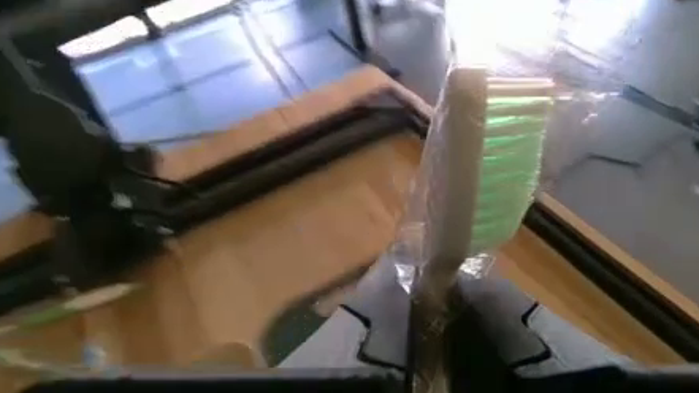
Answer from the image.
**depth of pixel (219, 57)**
around 2918 millimetres

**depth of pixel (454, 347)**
around 82 millimetres

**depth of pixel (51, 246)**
around 580 millimetres

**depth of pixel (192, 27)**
around 3377 millimetres

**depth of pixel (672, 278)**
around 1321 millimetres

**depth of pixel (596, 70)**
around 2087 millimetres

